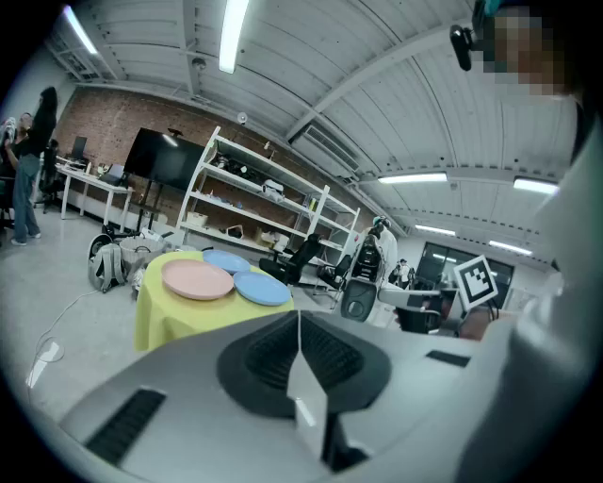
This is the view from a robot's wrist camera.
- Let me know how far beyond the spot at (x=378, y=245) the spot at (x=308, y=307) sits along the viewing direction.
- 0.83 meters
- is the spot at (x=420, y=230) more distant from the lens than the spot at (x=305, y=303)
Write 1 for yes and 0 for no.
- 1
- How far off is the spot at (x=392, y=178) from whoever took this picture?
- 2.15 meters
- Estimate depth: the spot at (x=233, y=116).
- 1.88 meters
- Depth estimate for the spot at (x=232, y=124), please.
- 2.04 meters
